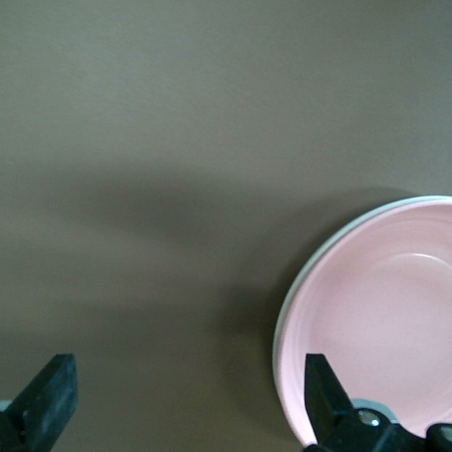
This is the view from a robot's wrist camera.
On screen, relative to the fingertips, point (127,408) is lower.
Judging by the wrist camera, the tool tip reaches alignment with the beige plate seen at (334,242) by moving up.
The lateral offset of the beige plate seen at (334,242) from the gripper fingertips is 8.4 cm right.
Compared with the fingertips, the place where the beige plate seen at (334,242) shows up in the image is higher.
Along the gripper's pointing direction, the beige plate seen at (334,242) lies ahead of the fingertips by 8.1 cm.
